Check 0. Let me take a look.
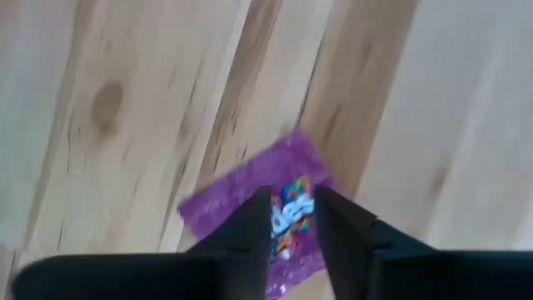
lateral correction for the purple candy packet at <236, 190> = 1.2 inches to the left
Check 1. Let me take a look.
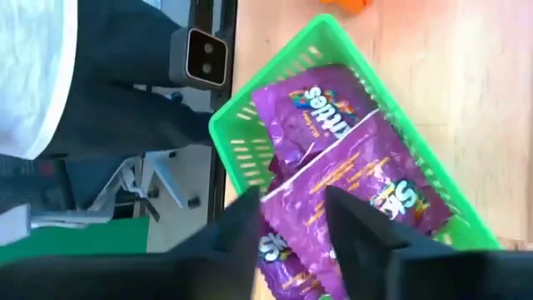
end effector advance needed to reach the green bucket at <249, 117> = 4.1 inches
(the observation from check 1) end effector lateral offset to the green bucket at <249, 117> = 1.1 inches to the left
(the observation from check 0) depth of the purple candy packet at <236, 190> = 6.1 inches
